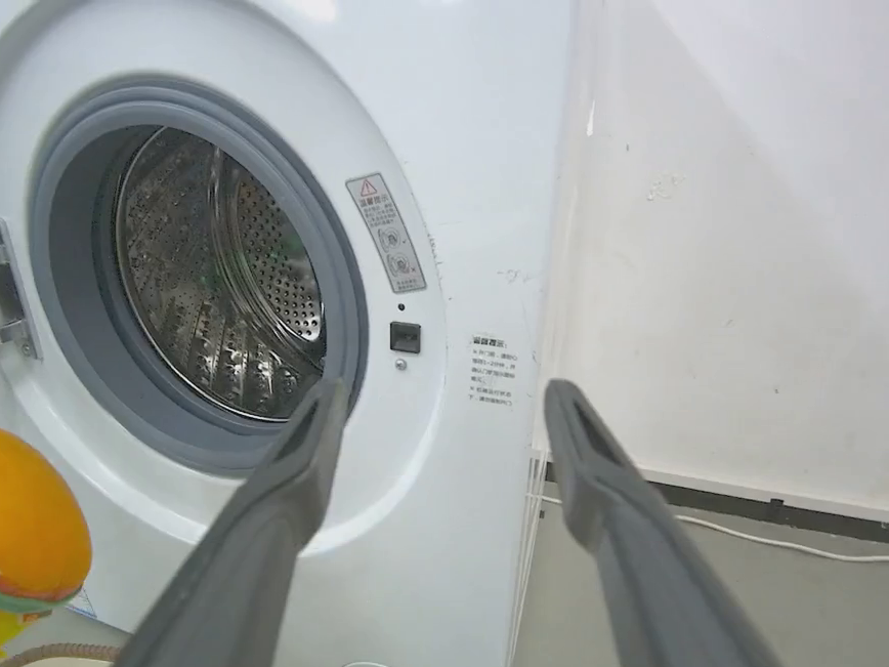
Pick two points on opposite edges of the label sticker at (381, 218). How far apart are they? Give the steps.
Actual span ≈ 8.0 cm
Opposite edges: (363, 176), (413, 290)
Span in the image = √((413 − 363)² + (290 − 176)²) = 124 px
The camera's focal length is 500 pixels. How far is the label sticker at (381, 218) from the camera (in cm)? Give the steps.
Depth = focal length × actual span / span in the image = 500 × 8.0 / 124 = 32.3 cm
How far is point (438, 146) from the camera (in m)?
0.289
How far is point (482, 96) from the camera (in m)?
0.272
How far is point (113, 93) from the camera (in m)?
0.364
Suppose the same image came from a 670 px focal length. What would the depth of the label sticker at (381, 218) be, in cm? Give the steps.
Depth = focal length × actual span / span in the image = 670 × 8.0 / 124 = 43.2 cm
